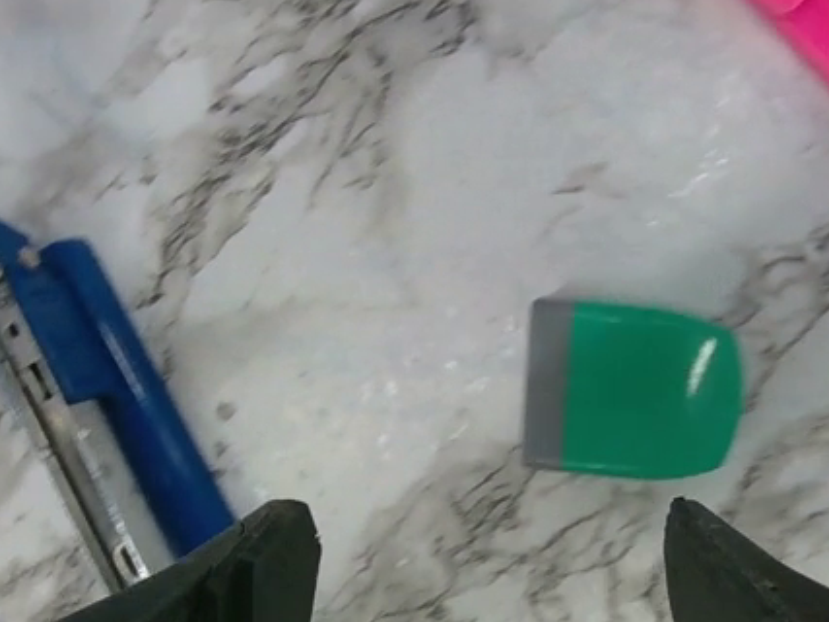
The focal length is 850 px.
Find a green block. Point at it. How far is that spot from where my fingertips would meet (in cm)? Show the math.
Where the fingertips would meet: pixel (487, 520), depth ≈ 14.9 cm
Green block: pixel (635, 397), depth ≈ 20.3 cm
Ahead = object depth - fingertip depth = 20.3 - 14.9 = 5.4 cm
Right of the fingertips ≈ 3.4 cm
Down from the fingertips ≈ -2.3 cm
Total distance = √(ahead² + right² + down²) = √(5.4² + 3.4² + (-2.3)²) = 6.8 cm
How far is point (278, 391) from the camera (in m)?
0.246
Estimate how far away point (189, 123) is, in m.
0.235
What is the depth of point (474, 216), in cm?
22.4
